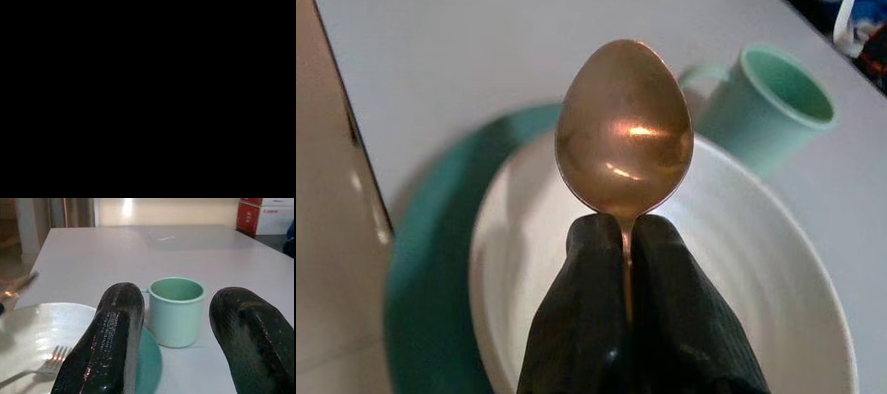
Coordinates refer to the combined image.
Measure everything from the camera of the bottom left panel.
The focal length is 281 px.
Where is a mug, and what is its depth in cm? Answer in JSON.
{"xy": [175, 309], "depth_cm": 35.0}
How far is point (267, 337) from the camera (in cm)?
6.7
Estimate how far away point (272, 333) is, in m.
0.068
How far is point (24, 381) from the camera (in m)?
0.295
